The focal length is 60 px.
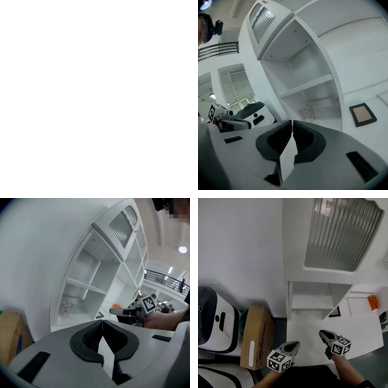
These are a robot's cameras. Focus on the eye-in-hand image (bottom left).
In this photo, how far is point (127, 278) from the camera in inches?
23.64

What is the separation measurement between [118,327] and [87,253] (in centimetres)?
51.8

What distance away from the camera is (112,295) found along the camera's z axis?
0.85 m

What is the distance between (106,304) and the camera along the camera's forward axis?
84.4 centimetres

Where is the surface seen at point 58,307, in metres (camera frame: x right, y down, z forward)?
(-0.161, 0.062, 0.226)

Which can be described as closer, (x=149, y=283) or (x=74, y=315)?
(x=74, y=315)

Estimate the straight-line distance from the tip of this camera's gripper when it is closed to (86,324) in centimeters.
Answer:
4.2

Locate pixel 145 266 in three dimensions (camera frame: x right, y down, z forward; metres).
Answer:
(0.861, -0.476, 0.695)

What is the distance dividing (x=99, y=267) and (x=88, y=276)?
0.13m

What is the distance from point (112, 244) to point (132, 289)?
0.84 metres

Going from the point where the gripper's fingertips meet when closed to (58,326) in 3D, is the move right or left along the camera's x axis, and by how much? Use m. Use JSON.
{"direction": "left", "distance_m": 0.220}

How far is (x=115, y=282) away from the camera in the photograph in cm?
78.9

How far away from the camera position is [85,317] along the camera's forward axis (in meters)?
0.43

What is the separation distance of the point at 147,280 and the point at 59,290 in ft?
14.89

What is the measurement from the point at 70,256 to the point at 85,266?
0.957ft

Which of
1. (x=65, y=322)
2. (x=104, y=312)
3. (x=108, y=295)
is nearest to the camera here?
(x=65, y=322)

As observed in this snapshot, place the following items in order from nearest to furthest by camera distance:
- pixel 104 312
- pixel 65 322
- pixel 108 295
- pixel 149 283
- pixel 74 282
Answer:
pixel 74 282, pixel 65 322, pixel 104 312, pixel 108 295, pixel 149 283

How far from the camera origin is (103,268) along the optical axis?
0.44 meters

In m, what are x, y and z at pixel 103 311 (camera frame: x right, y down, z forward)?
(0.096, 0.228, 0.669)

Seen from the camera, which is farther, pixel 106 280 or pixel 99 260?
pixel 99 260

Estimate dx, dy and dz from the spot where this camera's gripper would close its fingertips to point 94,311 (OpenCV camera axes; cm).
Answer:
(-2.6, 9.6, 31.6)

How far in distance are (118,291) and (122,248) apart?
2.421 feet

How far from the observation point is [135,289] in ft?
2.60

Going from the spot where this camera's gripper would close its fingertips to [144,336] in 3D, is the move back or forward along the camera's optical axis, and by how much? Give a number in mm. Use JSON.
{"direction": "back", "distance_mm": 72}

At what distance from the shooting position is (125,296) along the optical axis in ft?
2.99

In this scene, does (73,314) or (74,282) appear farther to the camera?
(73,314)

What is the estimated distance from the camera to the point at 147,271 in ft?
9.63
